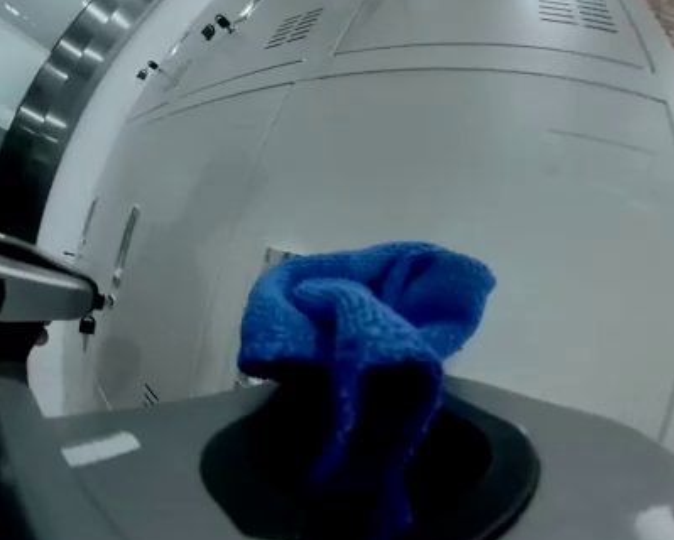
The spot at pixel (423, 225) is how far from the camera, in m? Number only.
0.126
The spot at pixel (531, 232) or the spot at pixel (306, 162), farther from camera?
spot at pixel (306, 162)
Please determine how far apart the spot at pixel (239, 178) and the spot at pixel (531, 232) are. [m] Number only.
0.212
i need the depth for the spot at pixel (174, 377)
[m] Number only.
0.206
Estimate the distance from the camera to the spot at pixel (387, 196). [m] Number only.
0.138
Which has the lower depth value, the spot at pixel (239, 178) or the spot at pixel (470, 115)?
spot at pixel (470, 115)
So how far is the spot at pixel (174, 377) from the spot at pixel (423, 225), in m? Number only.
0.236
